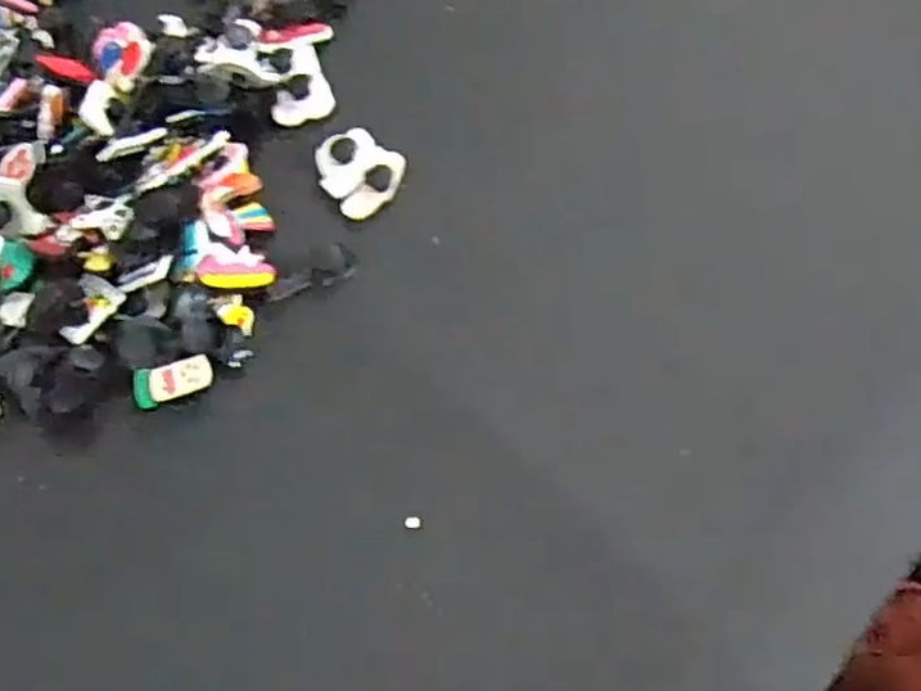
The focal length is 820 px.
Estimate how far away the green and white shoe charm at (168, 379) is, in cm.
29.1
